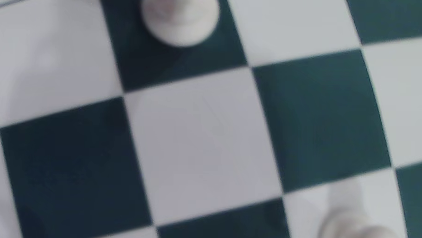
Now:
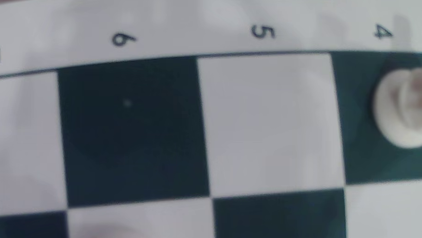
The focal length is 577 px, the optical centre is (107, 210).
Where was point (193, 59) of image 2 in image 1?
out of view
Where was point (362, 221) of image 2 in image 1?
[148, 124]
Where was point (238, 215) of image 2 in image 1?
[22, 138]
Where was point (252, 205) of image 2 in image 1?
[34, 127]
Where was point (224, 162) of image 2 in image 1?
[4, 95]
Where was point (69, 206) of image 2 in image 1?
out of view
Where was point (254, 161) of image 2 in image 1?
[31, 88]
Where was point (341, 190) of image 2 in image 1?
[119, 99]
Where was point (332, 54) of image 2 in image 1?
out of view
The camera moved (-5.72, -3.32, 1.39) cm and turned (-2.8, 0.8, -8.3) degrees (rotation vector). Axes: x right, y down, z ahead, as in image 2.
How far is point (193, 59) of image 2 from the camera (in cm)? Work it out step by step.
In image 1: out of view, so can't triangulate
Depth by eye ≈ 14.7 cm
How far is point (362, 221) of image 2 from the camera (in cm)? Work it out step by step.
In image 1: (148, 124)
Lens distortion: too large to triangulate
Depth by eye ≈ 14.4 cm
